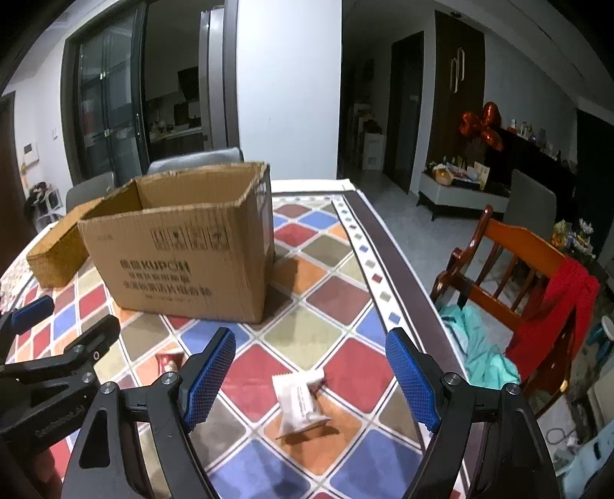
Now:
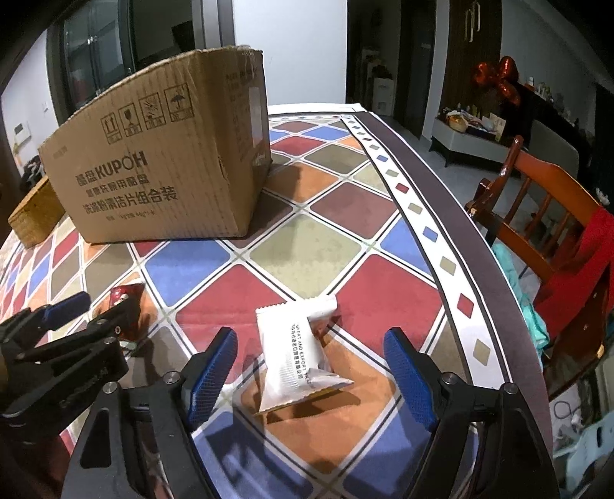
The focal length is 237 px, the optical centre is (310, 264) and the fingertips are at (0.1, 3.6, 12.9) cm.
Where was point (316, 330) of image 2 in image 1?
[311, 389]
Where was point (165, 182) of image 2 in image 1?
[203, 285]
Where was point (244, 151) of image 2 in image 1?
[259, 264]
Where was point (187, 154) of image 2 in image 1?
[222, 272]
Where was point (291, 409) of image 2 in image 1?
[297, 436]
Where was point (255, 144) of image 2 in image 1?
[265, 251]
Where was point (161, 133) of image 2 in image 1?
[203, 254]
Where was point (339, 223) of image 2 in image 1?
[326, 313]
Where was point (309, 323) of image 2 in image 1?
[307, 386]
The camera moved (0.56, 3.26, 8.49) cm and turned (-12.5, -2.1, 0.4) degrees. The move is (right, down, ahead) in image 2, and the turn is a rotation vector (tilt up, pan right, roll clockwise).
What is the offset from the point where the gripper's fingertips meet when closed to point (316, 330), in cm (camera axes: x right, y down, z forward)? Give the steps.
In image 1: (311, 389)
Lens distortion: too large to triangulate
Estimated depth ≈ 13.8 cm
Right of the camera = (x − centre x) × depth ÷ focal length = (316 − 310) × 13.8 ÷ 237 = 0.3 cm
Down from the camera = (y − centre y) × depth ÷ focal length = (330 − 264) × 13.8 ÷ 237 = 3.8 cm
Offset = (right, down, depth) − fingertips = (0.3, 3.8, 13.8) − (0.1, 3.6, 12.9) = (0.2, 0.2, 0.9) cm
Is that point where the fingertips would close? maybe
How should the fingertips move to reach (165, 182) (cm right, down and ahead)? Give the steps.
In image 1: (203, 285)
Lens distortion: too large to triangulate
Estimated depth ≈ 14.4 cm
Right of the camera ≈ -10.7 cm
Down from the camera ≈ -6.0 cm
Offset = (right, down, depth) − fingertips = (-10.7, -6.0, 14.4) − (0.1, 3.6, 12.9) = (-10.8, -9.6, 1.5) cm
Is that point where the fingertips would close? no
